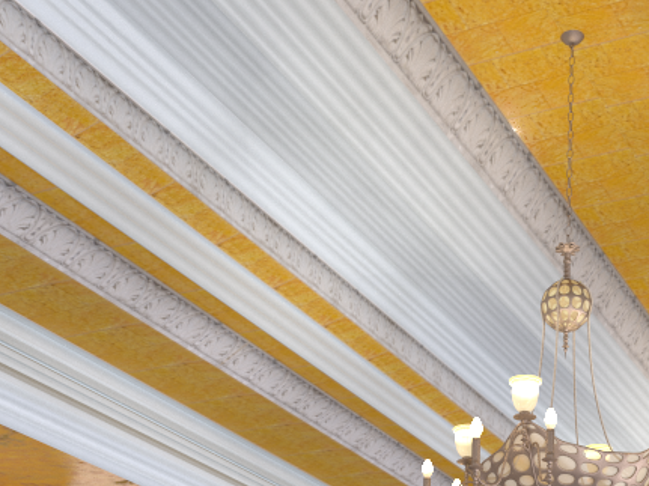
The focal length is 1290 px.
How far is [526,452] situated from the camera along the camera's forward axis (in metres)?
4.52

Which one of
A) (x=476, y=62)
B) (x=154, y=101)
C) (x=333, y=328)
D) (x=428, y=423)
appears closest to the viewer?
(x=154, y=101)

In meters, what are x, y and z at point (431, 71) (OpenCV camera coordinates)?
(0.45, -0.68, 5.70)

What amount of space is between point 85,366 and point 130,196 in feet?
3.77

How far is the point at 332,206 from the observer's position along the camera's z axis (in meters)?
5.91

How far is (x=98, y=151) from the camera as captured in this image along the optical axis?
4971mm

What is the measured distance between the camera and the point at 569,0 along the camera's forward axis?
543 centimetres

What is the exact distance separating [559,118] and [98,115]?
7.43 ft

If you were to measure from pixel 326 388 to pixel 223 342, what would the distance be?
76cm

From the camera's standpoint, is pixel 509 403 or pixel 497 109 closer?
pixel 497 109

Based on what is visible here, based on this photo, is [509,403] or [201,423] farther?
[509,403]

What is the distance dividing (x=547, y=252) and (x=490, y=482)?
2.37 metres

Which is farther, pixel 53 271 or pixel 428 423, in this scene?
pixel 428 423

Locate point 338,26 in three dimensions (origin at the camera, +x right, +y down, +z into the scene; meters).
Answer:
(0.06, -0.78, 5.24)

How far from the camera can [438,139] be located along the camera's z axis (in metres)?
5.90

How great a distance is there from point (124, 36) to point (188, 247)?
92 cm

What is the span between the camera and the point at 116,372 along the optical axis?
613 cm

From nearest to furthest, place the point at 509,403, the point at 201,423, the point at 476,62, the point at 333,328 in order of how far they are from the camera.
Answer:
the point at 476,62 < the point at 333,328 < the point at 201,423 < the point at 509,403

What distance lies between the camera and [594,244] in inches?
281

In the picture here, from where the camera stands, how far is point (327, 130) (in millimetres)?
5432

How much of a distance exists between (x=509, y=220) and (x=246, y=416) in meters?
1.62

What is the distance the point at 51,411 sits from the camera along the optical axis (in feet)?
17.4

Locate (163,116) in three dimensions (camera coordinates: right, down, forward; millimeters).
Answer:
(-597, -443, 5142)
